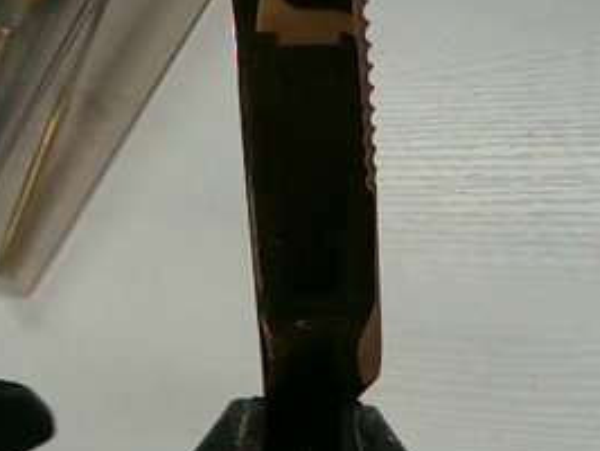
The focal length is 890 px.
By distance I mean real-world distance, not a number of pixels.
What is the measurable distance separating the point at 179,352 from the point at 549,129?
19.9cm

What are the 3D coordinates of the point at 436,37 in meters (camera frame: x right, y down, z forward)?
(0.055, -0.076, 0.368)

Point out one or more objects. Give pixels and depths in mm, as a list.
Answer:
- copper knife (312, 100): 129 mm

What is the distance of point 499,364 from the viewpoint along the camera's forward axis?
0.33 m

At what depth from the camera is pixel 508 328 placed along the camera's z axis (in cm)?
33.1

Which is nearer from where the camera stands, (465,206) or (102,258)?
(465,206)

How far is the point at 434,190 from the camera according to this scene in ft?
1.17

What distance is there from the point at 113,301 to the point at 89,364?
0.04m

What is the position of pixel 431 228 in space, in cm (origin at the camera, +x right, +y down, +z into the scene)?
(5.2, 0.2, 35.6)

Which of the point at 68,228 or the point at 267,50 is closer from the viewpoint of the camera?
the point at 267,50

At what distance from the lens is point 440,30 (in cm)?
36.7

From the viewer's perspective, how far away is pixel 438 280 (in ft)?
1.15

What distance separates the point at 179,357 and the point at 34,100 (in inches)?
7.23

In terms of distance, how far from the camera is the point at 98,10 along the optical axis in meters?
0.49

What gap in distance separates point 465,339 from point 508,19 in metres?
0.12

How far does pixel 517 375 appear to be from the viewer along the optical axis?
1.067 feet

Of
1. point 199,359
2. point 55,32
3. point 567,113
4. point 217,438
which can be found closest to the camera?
point 217,438

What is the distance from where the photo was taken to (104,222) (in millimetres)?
465
